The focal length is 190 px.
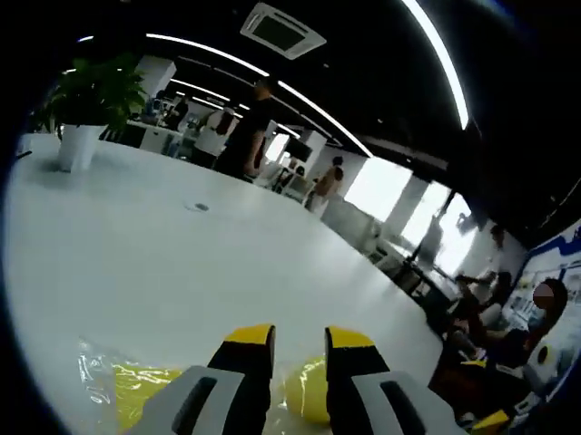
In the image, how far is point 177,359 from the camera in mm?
126

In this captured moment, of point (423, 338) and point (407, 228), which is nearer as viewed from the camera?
point (423, 338)

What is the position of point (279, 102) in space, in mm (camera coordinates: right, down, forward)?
(-619, -3877, 4557)

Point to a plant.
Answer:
[91,99]

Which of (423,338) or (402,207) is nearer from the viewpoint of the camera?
(423,338)

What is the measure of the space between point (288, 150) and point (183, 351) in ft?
12.18

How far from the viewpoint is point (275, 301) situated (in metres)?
0.29

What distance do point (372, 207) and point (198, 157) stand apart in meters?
4.27

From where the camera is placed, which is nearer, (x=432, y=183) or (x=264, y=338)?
(x=264, y=338)

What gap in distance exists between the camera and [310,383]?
0.14 metres

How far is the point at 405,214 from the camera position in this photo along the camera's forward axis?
4.21m

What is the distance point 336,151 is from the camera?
19.432 feet

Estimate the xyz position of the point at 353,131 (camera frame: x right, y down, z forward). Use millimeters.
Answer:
(1388, -2747, 4363)

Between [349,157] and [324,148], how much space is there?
116.9 centimetres

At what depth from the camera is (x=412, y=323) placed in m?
0.45

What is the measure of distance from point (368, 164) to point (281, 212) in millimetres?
5231

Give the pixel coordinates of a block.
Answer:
(310, 394)

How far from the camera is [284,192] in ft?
10.33

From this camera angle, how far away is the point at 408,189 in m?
4.22
